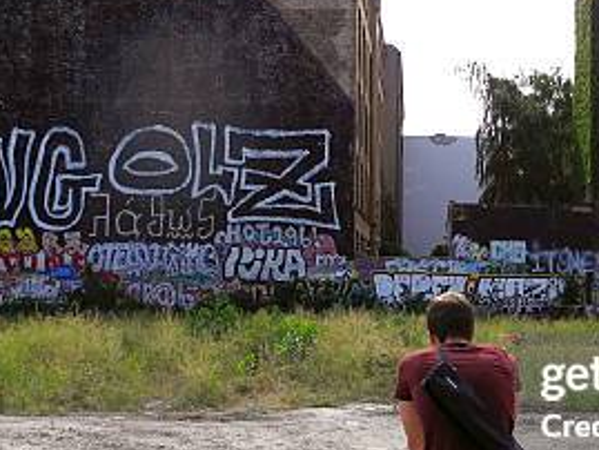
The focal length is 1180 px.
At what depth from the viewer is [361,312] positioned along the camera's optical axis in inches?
935

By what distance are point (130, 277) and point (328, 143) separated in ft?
19.6

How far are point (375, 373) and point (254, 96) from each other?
584 inches

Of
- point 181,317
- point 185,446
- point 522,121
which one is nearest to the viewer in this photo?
point 185,446

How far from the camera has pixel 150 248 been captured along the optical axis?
30016 mm

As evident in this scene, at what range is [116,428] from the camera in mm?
12836

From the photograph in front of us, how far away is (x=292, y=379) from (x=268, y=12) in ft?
52.6

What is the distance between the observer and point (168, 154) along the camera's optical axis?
30417mm

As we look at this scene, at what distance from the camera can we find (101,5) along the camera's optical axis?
1222 inches

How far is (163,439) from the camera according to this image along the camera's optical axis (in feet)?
39.4

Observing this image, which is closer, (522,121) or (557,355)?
(557,355)

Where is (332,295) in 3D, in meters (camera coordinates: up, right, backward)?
(-1.72, 0.82, -29.01)

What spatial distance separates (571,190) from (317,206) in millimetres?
17431

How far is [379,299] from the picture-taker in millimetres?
28674

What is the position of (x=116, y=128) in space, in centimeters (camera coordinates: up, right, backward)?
(246, -461, -3061)

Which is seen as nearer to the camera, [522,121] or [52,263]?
[52,263]

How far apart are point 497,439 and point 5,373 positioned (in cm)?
1241

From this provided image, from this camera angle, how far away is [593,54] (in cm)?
3184

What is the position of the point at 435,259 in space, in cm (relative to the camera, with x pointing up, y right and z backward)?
(-86, 338, -2932)

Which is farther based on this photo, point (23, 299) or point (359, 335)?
point (23, 299)

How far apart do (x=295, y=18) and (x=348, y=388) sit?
54.0 ft

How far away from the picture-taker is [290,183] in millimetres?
30225

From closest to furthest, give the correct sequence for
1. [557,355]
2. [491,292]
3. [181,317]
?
1. [557,355]
2. [181,317]
3. [491,292]
